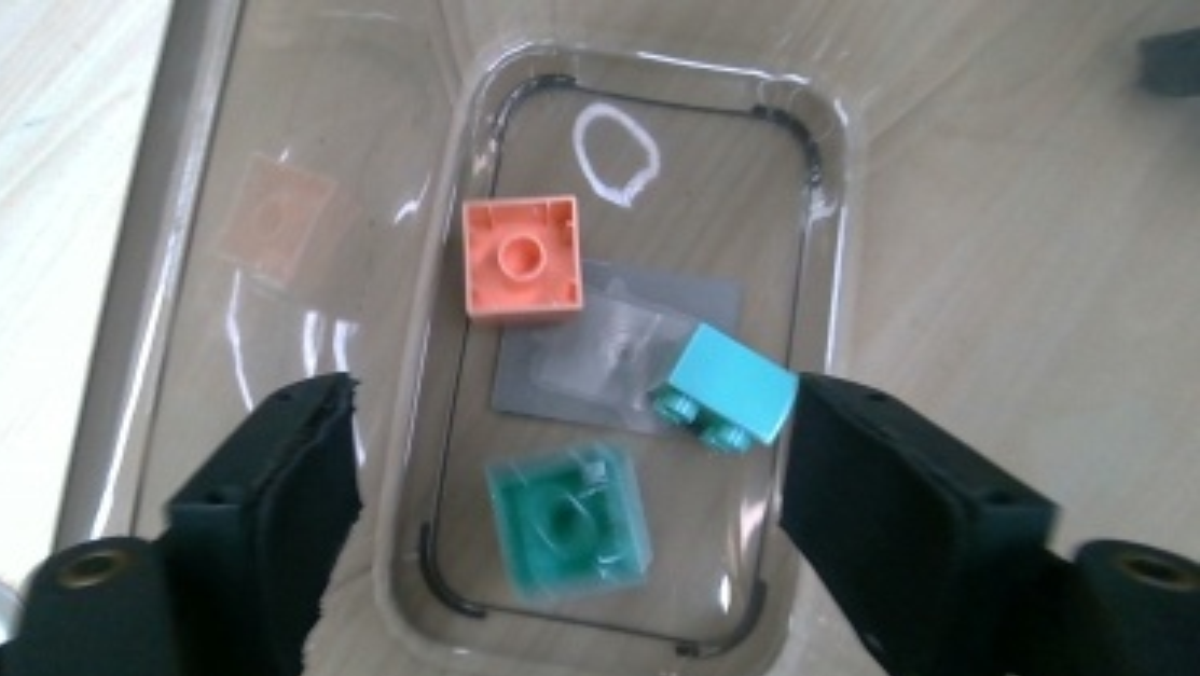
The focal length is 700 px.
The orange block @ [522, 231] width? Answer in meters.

Approximately 0.031 m.

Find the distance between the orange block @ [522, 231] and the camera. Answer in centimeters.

About 19.9 cm from the camera.

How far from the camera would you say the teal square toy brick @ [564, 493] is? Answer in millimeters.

189 mm, roughly.

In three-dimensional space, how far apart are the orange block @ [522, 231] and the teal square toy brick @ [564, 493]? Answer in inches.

About 2.9 in.

